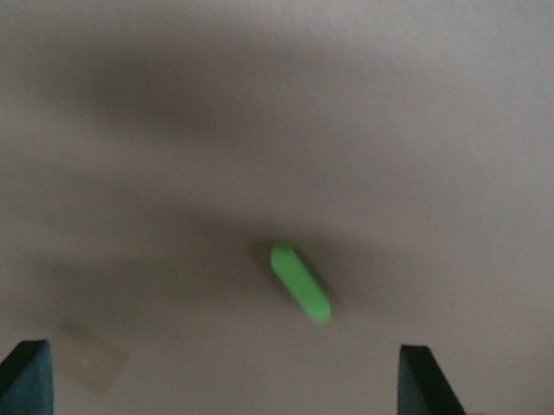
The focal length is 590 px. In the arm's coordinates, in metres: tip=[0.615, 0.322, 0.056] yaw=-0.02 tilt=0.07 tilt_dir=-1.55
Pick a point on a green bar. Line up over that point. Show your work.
Green bar: at (290, 266)
Going straight down, the gripper lands at: (239, 268)
Gap right in the image ≈ 0.020 m
Gap up in the image ≈ 0.003 m
Image right, in the arm's axes = (cos(yaw), sin(yaw)) = (cos(-0.02), sin(-0.02)) = (1.000, -0.020)
Image up, in the arm's axes = (-sin(yaw), cos(yaw)) = (0.020, 1.000)
Move = gap right × image right + gap up × image up = 0.020 × (1.000, -0.020) + 0.003 × (0.020, 1.000) = (0.020, 0.003) m
New position = tip + move = (0.615, 0.322) + (0.020, 0.003) = (0.635, 0.325) m
Length of the move = √(0.020² + 0.003²) = 0.02022 m
Lined up before the move (within 0.02 m)? 0.02022 ≥ 0.02, so no
